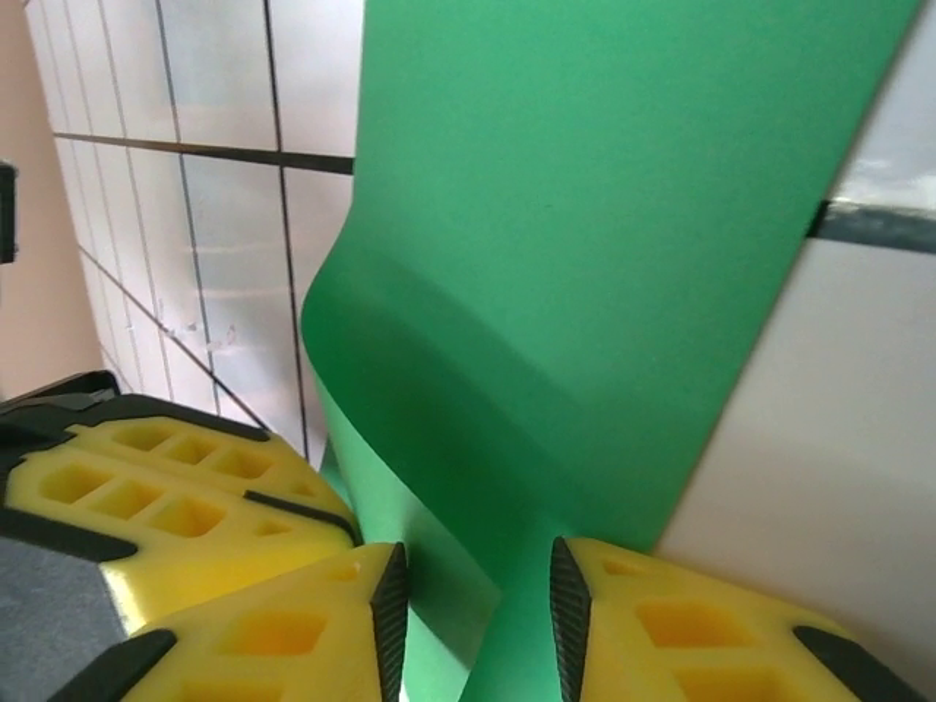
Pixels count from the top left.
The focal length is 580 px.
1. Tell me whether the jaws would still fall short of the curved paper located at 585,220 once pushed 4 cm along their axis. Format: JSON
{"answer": false}
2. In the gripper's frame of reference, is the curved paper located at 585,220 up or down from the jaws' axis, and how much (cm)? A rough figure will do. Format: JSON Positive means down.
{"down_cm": -5}
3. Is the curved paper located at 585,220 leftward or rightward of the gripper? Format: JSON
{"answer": "right"}
